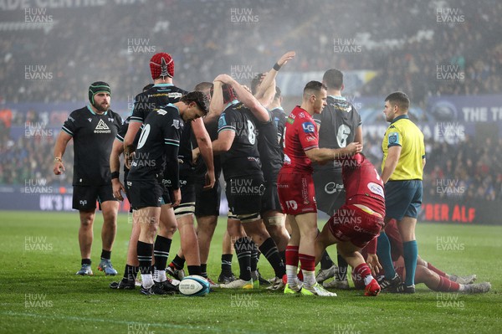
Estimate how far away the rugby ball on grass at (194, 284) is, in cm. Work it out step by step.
Opposite edges: (178, 285), (210, 285)
Actual span ≈ 32.3 cm
Span in pixels = 210 - 178 = 32 px
Focal length ≈ 1530 px
Distance = focal length × actual span / span in pixels = 1530 × 32.3 / 32 = 1544.3 cm
